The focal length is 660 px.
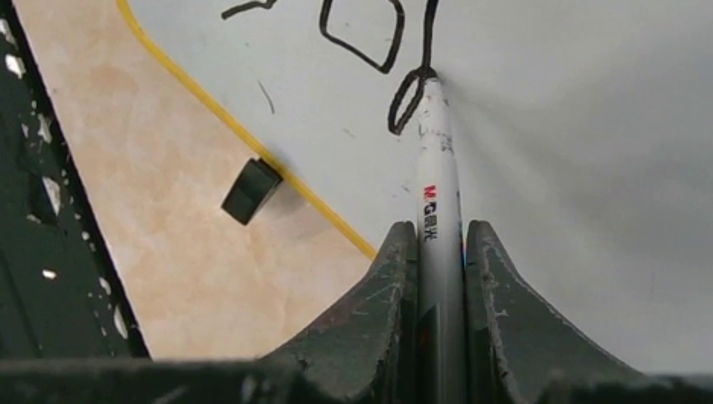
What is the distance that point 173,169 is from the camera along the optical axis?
1.015ft

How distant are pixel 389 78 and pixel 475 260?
95 mm

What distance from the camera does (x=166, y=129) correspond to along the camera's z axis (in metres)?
0.308

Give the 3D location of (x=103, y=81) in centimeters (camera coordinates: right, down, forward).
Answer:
(-11.2, -5.5, 31.3)

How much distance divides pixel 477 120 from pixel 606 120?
0.040m

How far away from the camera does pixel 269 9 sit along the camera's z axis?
213 mm

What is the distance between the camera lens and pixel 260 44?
8.93 inches

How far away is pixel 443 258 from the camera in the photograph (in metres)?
0.120

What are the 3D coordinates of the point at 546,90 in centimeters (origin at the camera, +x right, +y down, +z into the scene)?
(4.8, -2.8, 16.1)

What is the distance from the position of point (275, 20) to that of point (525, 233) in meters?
0.105

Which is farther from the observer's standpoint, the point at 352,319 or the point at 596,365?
the point at 352,319

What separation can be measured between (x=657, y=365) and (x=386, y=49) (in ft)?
0.417

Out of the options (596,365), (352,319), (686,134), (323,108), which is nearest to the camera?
(596,365)

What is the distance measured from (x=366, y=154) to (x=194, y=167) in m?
0.110

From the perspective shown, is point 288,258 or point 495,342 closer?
point 495,342

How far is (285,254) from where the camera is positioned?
30.1 cm

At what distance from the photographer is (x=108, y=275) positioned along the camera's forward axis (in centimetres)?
31.9

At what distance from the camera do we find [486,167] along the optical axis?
7.55 inches

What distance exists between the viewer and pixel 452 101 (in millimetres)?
185

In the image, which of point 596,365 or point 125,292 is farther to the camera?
point 125,292

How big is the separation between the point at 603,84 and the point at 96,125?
0.242m

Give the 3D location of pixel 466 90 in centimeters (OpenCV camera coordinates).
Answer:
(3.0, -3.1, 17.8)

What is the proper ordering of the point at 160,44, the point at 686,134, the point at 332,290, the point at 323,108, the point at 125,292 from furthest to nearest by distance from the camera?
the point at 125,292, the point at 332,290, the point at 160,44, the point at 323,108, the point at 686,134
